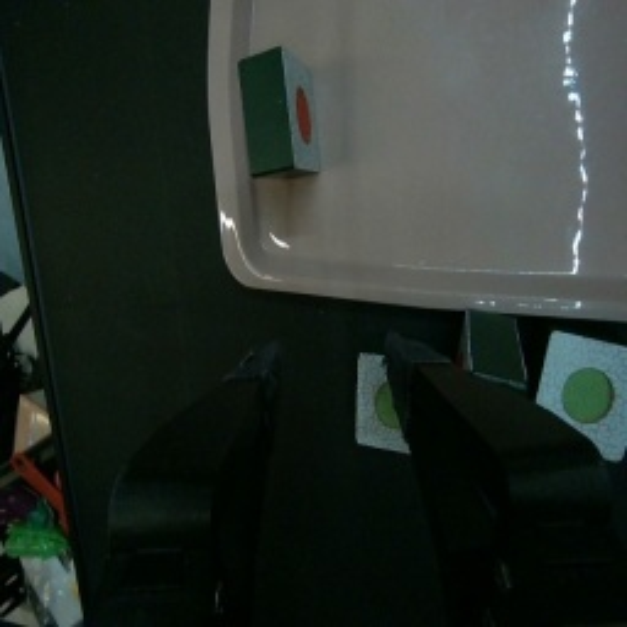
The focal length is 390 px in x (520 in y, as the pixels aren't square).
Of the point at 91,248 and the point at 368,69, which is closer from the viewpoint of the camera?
the point at 368,69

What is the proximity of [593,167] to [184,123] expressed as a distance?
8.51 inches

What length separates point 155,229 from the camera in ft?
0.821

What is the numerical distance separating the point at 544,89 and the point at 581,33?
0.066 ft

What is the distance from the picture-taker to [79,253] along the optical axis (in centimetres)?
27.1

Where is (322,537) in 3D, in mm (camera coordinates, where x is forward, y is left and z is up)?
(252, -6, -110)

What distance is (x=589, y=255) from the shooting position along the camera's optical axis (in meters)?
0.174

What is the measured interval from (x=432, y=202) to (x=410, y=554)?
160 millimetres

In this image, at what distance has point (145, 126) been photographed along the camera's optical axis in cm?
24.0

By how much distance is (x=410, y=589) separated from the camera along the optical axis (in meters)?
0.240

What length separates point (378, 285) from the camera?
7.94 inches

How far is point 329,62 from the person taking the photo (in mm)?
196

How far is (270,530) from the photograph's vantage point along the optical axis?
262 millimetres

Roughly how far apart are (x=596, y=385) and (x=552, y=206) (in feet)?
0.205

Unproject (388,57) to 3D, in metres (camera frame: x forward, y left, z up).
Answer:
(0.188, -0.037, 0.095)

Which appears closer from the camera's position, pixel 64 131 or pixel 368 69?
pixel 368 69

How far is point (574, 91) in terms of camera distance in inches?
6.60

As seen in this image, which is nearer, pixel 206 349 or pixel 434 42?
pixel 434 42

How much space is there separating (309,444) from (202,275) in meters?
0.106

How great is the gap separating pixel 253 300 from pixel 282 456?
7.9 cm

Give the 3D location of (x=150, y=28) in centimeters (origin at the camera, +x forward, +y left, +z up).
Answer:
(23.0, 9.8, 13.0)
